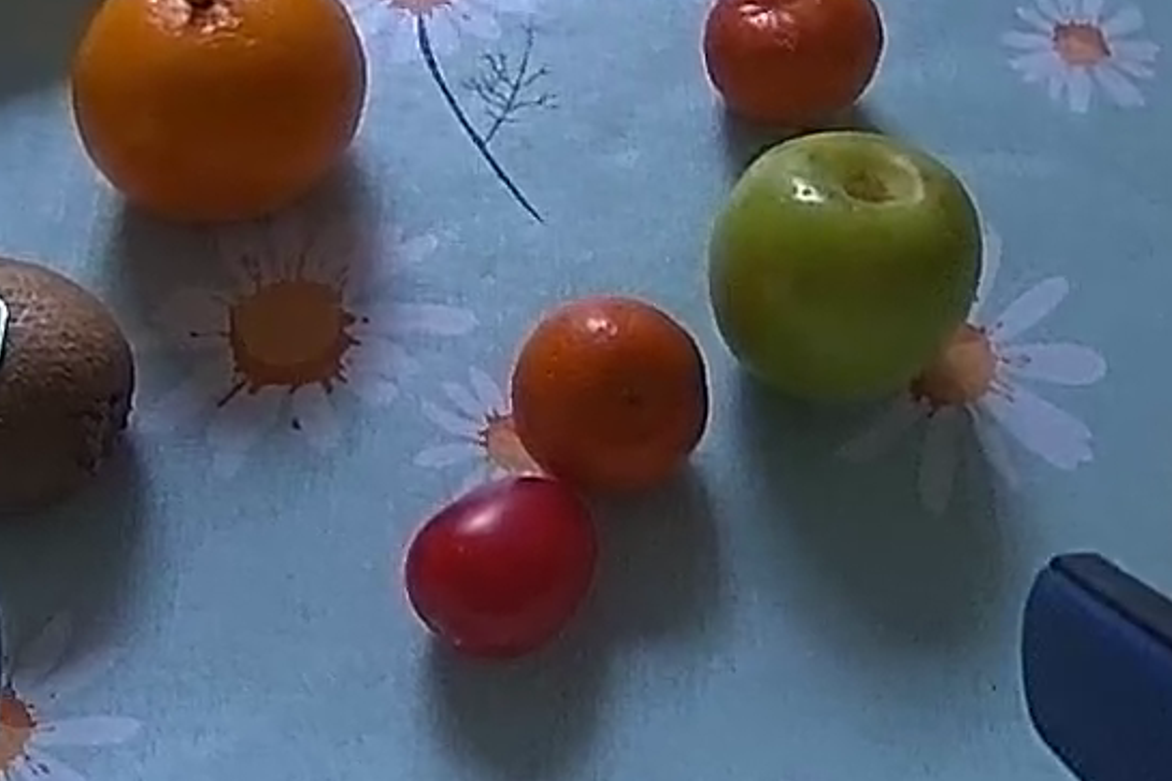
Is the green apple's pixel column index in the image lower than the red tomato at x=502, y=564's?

no

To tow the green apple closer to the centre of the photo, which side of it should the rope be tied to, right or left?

left

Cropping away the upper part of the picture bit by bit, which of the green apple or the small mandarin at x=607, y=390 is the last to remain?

the small mandarin

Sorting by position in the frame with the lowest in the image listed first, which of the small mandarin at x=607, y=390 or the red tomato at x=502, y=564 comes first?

the red tomato

